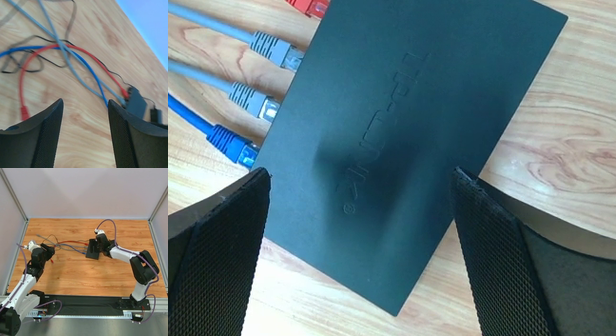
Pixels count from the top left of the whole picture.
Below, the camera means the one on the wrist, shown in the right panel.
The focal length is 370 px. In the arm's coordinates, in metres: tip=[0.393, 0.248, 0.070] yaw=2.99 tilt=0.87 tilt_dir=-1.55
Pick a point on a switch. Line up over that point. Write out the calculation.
Switch: at (404, 114)
Spot straight below the gripper: (370, 174)
Offset right in the image: about 0.016 m
Offset up in the image: about 0.028 m
Image right, in the arm's axes = (cos(yaw), sin(yaw)) = (cos(2.99), sin(2.99)) = (-0.989, 0.151)
Image up, in the arm's axes = (-sin(yaw), cos(yaw)) = (-0.151, -0.989)
Move = offset right * image right + offset up * image up = 0.016 * (-0.989, 0.151) + 0.028 * (-0.151, -0.989) = (-0.020, -0.025) m
Goal = tip + move = (0.393, 0.248) + (-0.020, -0.025) = (0.373, 0.223) m
Distance to move = sqrt((-0.020)^2 + (-0.025)^2) = 0.032 m
Already lined up (within 0.02 m)? 0.032 >= 0.02, so no
